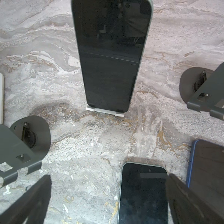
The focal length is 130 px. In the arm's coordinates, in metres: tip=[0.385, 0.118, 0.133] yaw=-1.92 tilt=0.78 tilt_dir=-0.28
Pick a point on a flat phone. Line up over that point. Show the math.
Flat phone: at (143, 193)
Where the gripper would land: (112, 165)
Error right in the picture ≈ 0.048 m
Error up in the picture ≈ -0.038 m
Picture right, in the arm's axes = (cos(yaw), sin(yaw)) = (cos(-1.92), sin(-1.92)) = (-0.342, -0.940)
Picture up, in the arm's axes = (-sin(yaw), cos(yaw)) = (0.940, -0.342)
Move = error right × picture right + error up × picture up = 0.048 × (-0.342, -0.940) + (-0.038) × (0.940, -0.342) = (-0.052, -0.032) m
Target = tip + move = (0.385, 0.118) + (-0.052, -0.032) = (0.333, 0.086) m
Distance to move = √((-0.052)² + (-0.032)²) = 0.061 m
Lined up to begin with (within 0.02 m)? 0.061 ≥ 0.02, so no
